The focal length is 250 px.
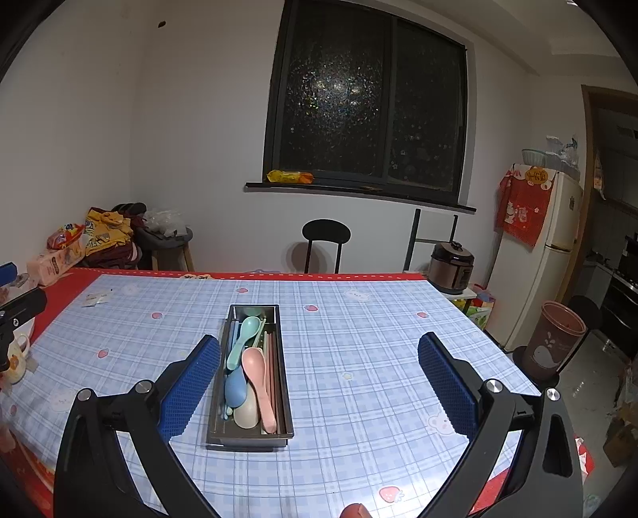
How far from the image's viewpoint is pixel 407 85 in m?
1.241

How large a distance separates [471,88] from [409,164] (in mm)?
889

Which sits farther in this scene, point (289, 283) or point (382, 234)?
point (382, 234)

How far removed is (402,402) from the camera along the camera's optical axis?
316 millimetres

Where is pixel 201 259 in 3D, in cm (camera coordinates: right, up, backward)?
(-69.9, 3.0, -136.0)

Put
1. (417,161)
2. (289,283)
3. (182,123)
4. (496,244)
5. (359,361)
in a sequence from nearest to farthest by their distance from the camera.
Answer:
(359,361) < (289,283) < (182,123) < (417,161) < (496,244)

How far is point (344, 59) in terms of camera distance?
1.128 meters

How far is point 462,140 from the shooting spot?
1.439 metres

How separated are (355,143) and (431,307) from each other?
46.06 inches

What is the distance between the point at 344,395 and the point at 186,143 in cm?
139.3

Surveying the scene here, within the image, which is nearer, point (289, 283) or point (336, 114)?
point (289, 283)

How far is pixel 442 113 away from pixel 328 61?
876 mm

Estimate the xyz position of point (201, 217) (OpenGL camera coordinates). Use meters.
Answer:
(-0.659, 0.270, -1.273)

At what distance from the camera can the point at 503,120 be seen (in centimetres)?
124.5

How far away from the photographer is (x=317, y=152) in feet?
4.445

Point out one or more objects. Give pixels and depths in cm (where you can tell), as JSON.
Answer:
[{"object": "black chair", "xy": [326, 231], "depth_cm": 123.0}, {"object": "blue checked tablecloth", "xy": [359, 339], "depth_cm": 45.8}, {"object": "blue spoon", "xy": [236, 389], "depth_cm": 28.4}, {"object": "pink spoon", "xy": [259, 377], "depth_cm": 32.6}, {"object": "long grey metal utensil tray", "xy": [281, 389], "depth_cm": 29.0}, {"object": "mug", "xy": [14, 359]}]

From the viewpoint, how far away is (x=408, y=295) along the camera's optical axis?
25.19 inches

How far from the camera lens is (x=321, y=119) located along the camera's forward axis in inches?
50.38
